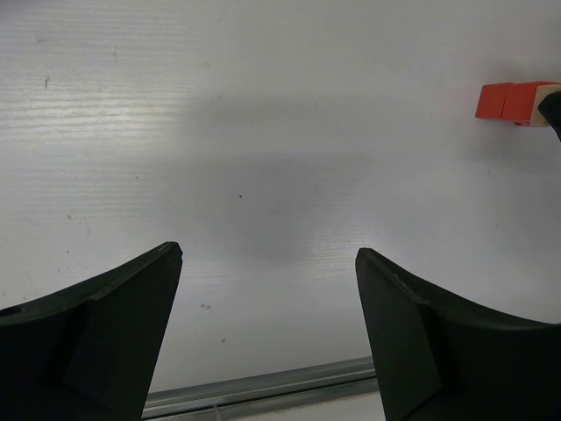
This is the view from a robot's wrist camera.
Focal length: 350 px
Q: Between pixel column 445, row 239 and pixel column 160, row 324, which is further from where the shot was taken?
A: pixel column 445, row 239
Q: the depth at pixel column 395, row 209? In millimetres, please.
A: 328 mm
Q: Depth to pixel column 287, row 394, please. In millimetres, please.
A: 355 mm
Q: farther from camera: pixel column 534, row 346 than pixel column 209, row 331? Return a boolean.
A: false
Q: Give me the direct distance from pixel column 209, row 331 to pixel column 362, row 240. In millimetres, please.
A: 165 mm
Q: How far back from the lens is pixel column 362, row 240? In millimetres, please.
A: 327 mm
